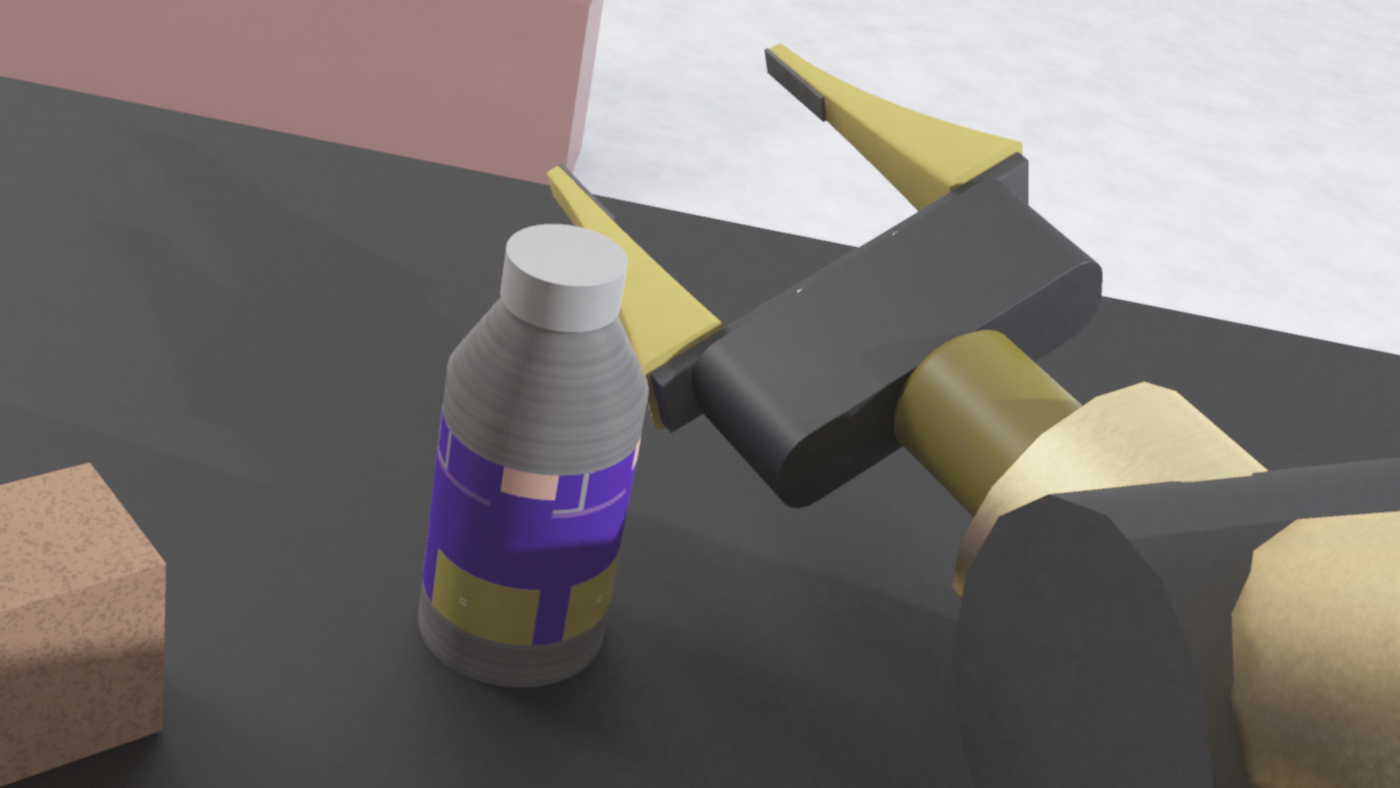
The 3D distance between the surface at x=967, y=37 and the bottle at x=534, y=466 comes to 242.7 cm.
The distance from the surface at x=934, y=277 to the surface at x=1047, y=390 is 5.3 cm.
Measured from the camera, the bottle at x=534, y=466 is 46.2 cm away.
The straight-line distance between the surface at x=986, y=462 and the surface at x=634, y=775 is 12.2 cm.
